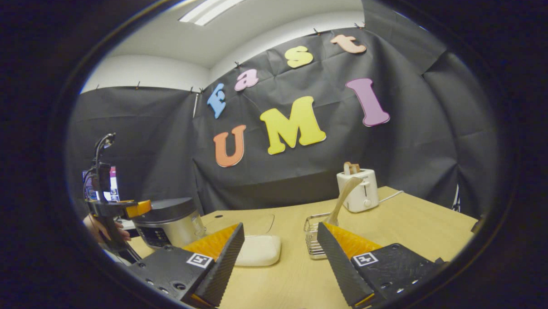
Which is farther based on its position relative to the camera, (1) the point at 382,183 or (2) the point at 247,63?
(2) the point at 247,63

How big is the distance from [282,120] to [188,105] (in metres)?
1.15

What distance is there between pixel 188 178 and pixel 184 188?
0.359 ft

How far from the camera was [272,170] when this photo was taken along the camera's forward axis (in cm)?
88.1

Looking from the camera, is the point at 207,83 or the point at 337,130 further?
the point at 207,83

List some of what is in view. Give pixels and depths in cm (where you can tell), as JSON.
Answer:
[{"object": "toaster", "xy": [359, 190], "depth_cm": 46.6}, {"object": "holder", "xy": [315, 239]}, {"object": "rice", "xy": [258, 250]}, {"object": "cooker", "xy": [170, 223]}, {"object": "table", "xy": [420, 226]}]

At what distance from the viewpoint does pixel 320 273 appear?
0.655 ft

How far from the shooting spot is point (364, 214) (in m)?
0.44

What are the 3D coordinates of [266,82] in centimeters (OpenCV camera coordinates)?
(-5.2, -58.8, 95.7)

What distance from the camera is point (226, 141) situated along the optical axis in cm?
109.7

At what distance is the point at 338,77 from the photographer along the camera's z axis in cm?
70.7

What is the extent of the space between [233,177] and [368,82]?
1.12 m

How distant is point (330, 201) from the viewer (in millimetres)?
728

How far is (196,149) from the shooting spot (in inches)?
48.95

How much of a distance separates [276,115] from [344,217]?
73.4 cm

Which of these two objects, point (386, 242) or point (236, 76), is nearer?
point (386, 242)

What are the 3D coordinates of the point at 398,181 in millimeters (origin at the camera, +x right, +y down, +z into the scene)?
(651, 133, 565)

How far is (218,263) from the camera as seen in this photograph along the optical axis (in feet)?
0.20
